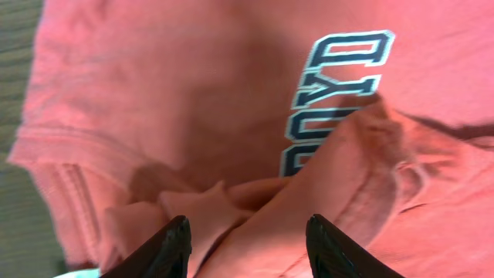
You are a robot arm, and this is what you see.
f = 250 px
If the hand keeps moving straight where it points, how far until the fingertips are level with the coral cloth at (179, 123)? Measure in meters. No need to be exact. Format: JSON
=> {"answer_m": 0.06}
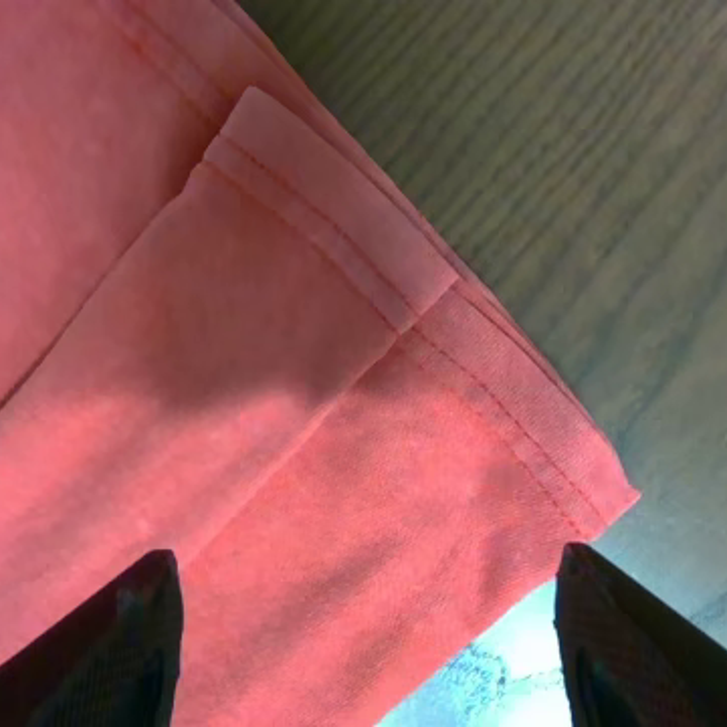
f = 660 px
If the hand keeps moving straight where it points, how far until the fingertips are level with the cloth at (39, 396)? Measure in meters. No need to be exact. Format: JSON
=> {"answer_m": 0.07}
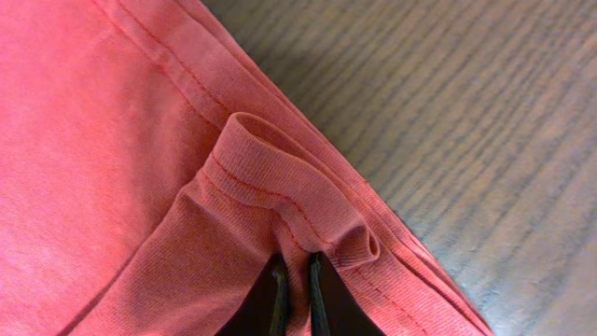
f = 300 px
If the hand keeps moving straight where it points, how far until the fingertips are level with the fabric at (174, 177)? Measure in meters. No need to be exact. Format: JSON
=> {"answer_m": 0.02}
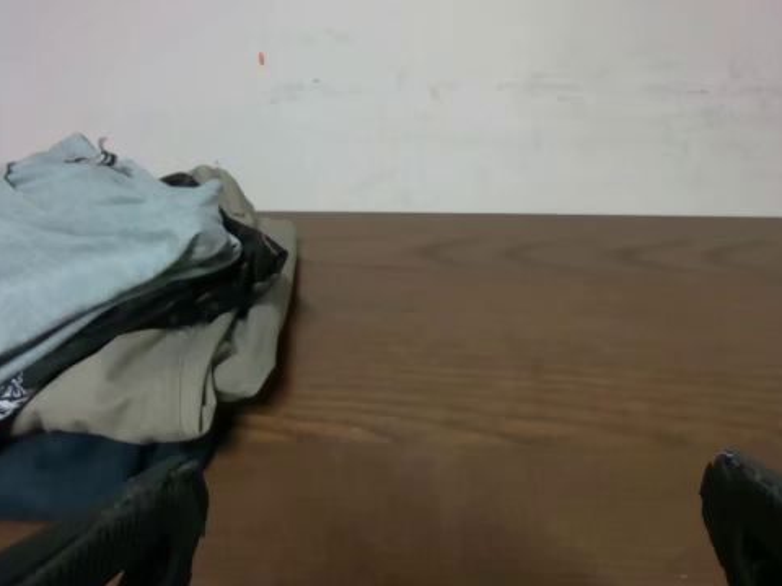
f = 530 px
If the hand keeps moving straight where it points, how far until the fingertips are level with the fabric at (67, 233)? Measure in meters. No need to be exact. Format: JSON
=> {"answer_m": 0.20}
